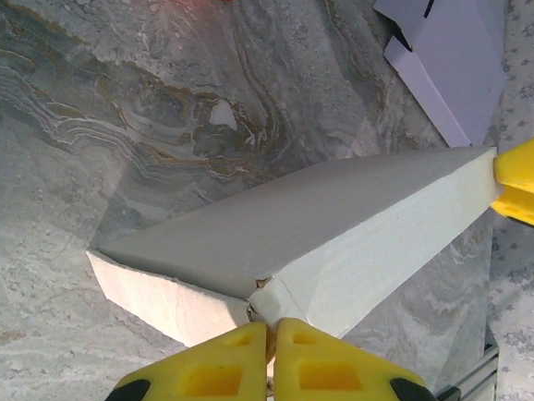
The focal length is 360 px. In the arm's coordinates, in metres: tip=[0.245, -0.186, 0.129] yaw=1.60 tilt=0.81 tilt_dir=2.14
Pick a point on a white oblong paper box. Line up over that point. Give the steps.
White oblong paper box: at (331, 224)
Going straight down, the gripper lands at: (205, 312)
Gap right in the image ≈ 0.041 m
Gap up in the image ≈ 0.027 m
Image right, in the arm's axes = (cos(yaw), sin(yaw)) = (cos(1.60), sin(1.60)) = (-0.029, 1.000)
Image up, in the arm's axes = (-sin(yaw), cos(yaw)) = (-1.000, -0.029)
Move = gap right * image right + gap up * image up = 0.041 * (-0.029, 1.000) + 0.027 * (-1.000, -0.029) = (-0.028, 0.040) m
Target = tip + move = (0.245, -0.186) + (-0.028, 0.040) = (0.217, -0.146) m
Distance to move = sqrt((-0.028)^2 + 0.040^2) = 0.049 m
Lined up already (within 0.02 m)? 0.049 >= 0.02, so no
